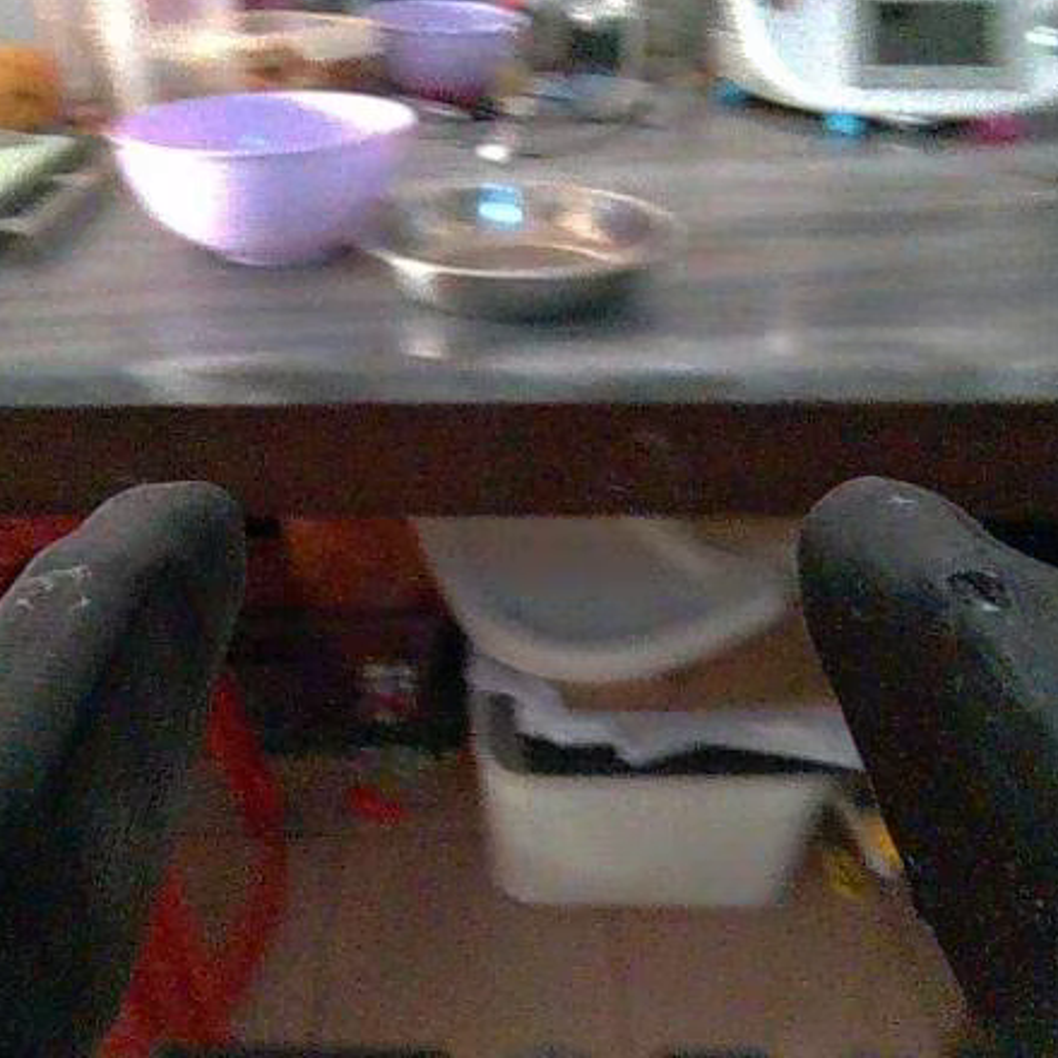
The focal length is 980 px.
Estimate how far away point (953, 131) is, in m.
0.685
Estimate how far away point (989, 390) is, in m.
0.371
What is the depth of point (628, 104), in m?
0.784
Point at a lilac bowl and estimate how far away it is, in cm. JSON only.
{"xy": [268, 179], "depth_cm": 41.6}
